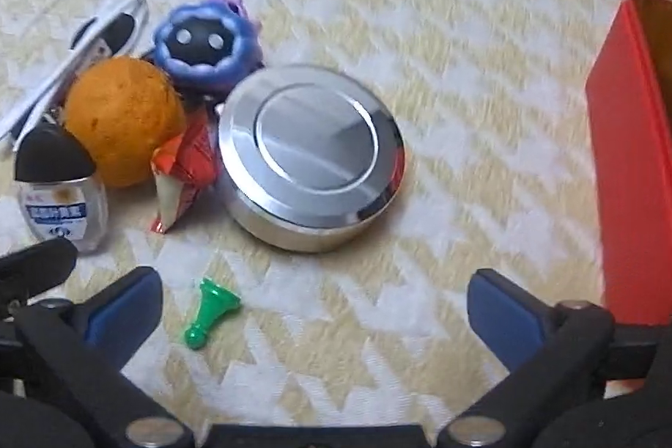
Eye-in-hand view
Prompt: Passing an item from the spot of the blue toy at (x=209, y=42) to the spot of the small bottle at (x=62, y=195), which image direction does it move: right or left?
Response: left

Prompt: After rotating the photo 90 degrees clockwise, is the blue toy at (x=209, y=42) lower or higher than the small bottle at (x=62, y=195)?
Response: lower

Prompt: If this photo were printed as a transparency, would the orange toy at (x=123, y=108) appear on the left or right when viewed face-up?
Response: left

